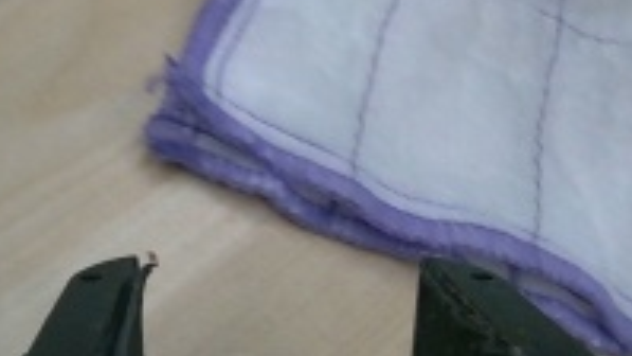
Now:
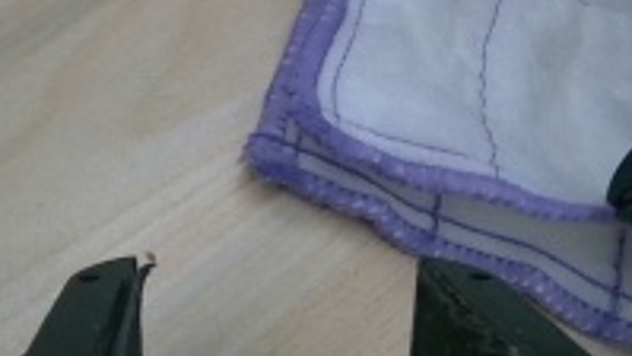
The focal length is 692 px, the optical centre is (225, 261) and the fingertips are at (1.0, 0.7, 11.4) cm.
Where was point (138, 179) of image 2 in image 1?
[37, 160]
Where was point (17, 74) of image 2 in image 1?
out of view
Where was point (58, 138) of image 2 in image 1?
out of view
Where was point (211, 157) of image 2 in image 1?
[110, 137]
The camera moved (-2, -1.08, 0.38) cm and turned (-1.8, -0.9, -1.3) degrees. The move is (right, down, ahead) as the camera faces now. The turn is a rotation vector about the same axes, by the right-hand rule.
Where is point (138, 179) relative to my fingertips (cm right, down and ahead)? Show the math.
Same point in image 1: (37, 160)
Lens distortion: small
Corrected for the turn = (37, 160) rotated by (1.8, 0.9, 1.3) degrees = (50, 134)
Parallax in x = 50 - 138 = -88 px
Pixels from centre = 50 - 225 = -175 px
Depth = (focal length * move right - pixels from centre * move ahead) / parallax = (692 * (-2) - (-175) * 0.38) / (-88) = (-1384 - (-66.5)) / (-88) = -1317.5 / (-88) = 15.0 cm
Right of the camera = (x - centre x) * depth / focal length = (138 - 225) * 15.0 / 692 = -1.9 cm
Down from the camera = (y - centre y) * depth / focal length = (179 - 261) * 15.0 / 692 = -1.8 cm
From the fingertips = (right, down, depth) - fingertips = (-1.9, -1.8, 15.0) - (1.0, 0.7, 11.4) = (-2.9, -2.5, 3.6) cm
Between the fingers? no
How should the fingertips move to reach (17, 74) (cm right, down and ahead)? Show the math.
Same point in image 1: out of view, so can't triangulate
Depth ≈ 15.3 cm
Right of the camera = (x - centre x) * depth / focal length = (17 - 225) * 15.3 / 692 = -4.6 cm
Down from the camera = (y - centre y) * depth / focal length = (74 - 261) * 15.3 / 692 = -4.1 cm
From the fingertips = (right, down, depth) - fingertips = (-4.6, -4.1, 15.3) - (1.0, 0.7, 11.4) = (-5.6, -4.8, 3.9) cm
Between the fingers? no
